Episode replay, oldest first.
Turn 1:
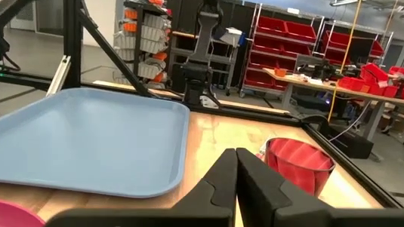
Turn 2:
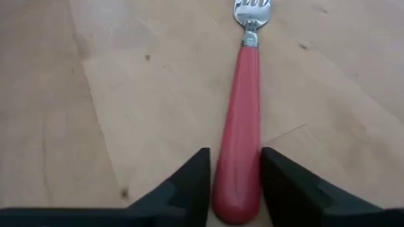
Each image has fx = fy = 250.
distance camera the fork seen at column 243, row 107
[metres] 0.09 metres
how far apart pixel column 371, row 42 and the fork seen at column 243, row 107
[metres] 0.09 metres
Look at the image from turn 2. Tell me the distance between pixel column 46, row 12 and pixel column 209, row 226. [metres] 0.13 metres
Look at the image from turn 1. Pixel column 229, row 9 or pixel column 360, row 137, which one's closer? pixel column 360, row 137
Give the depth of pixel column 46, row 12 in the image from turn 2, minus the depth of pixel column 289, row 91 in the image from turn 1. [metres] -2.84 metres
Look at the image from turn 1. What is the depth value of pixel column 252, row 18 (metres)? 4.34 metres
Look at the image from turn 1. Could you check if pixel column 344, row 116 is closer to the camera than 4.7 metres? yes
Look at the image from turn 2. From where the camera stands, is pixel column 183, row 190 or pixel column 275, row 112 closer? pixel column 183, row 190
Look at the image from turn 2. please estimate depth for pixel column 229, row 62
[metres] 0.11 metres
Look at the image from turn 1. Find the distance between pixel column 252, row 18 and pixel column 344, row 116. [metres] 2.26 metres
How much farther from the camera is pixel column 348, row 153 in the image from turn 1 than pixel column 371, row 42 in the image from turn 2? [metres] 2.65 metres
